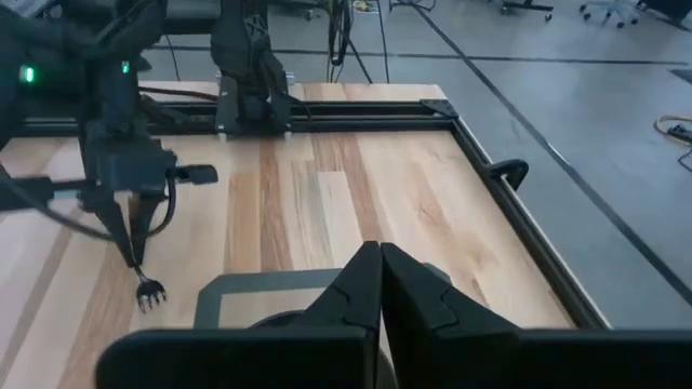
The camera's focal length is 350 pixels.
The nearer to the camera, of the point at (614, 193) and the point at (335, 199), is the point at (335, 199).
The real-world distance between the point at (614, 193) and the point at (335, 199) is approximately 2.43 metres.
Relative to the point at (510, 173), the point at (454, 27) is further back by 3.61 metres.
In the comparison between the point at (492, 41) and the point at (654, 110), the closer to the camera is the point at (654, 110).
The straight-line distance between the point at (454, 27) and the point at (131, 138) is 4.59 metres.
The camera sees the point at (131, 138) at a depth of 0.33 metres.
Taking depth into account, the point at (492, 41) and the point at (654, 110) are 1.71 metres apart.
